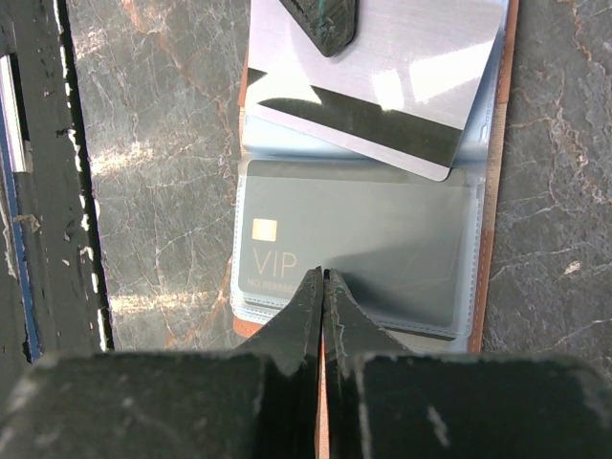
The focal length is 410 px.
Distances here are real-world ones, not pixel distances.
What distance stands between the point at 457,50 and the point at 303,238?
0.082 m

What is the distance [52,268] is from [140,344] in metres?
0.077

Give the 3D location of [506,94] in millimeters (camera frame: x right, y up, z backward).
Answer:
(65, 44, -131)

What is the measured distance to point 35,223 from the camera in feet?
0.833

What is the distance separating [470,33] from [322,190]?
7.0 centimetres

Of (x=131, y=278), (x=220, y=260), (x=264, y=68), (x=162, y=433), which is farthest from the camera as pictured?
(x=131, y=278)

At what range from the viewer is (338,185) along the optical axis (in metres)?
0.152

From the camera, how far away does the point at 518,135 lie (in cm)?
13.8

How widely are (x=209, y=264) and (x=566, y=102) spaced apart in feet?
0.524

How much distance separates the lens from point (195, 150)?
0.199m

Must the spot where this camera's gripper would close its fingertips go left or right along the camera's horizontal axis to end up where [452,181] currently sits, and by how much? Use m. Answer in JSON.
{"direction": "right", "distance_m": 0.042}

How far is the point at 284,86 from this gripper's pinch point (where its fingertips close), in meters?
0.072

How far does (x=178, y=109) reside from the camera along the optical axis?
0.202m

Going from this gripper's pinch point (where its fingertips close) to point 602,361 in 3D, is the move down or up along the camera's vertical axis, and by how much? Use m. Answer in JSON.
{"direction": "down", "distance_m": 0.027}

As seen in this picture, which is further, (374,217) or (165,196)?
(165,196)

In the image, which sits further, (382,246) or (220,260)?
(220,260)

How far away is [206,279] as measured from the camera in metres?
0.202

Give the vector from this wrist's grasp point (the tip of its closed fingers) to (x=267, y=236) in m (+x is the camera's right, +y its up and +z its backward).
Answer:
(-0.022, 0.014, -0.015)

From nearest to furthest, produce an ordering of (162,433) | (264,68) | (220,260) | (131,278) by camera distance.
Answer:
(162,433)
(264,68)
(220,260)
(131,278)

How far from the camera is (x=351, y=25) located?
0.441ft

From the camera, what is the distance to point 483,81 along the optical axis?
127 millimetres

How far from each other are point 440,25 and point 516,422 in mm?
127

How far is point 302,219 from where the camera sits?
0.158m

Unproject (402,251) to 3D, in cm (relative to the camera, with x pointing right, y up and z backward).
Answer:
(3.3, -0.7, -14.2)

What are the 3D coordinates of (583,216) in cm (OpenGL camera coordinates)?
(9.2, 0.4, -13.1)

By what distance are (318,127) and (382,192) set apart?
0.033m

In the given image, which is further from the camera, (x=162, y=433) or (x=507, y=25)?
(x=507, y=25)
